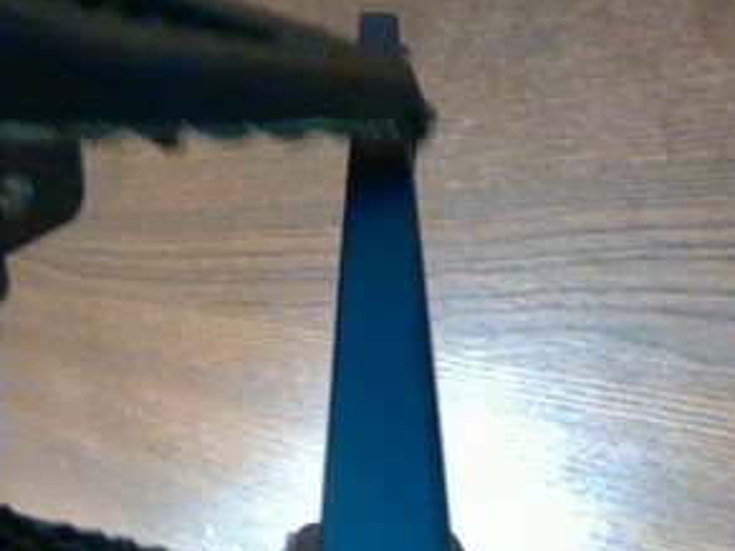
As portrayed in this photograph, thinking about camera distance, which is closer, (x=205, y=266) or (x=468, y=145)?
(x=468, y=145)

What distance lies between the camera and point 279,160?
0.313m

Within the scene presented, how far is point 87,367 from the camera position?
473 mm

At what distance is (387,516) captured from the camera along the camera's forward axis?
65mm

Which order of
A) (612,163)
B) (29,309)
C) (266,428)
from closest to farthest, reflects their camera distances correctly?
(612,163) < (266,428) < (29,309)

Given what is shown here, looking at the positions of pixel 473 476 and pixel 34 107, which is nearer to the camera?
pixel 34 107

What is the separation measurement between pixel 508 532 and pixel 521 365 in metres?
0.062

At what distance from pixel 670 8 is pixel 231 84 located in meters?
0.152

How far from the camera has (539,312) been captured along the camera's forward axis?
24.5 cm

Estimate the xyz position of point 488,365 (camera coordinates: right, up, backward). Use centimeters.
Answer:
(3.9, -2.9, -26.4)

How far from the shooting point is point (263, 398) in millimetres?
358

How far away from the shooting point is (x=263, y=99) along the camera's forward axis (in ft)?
0.272

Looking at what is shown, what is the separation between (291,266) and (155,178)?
9.5 cm

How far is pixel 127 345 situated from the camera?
17.00 inches

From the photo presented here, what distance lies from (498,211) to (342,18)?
0.085m

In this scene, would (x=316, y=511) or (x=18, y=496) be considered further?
(x=18, y=496)

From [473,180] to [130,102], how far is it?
18.3 cm

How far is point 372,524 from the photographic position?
2.56 inches

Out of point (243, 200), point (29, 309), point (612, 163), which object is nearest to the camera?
point (612, 163)

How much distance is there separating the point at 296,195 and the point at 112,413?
0.222 meters

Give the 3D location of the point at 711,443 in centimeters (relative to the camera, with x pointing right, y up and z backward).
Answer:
(9.2, -4.5, -21.6)

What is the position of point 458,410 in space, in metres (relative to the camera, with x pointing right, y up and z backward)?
(0.031, -0.046, -0.279)

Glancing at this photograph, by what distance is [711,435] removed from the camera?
0.216m
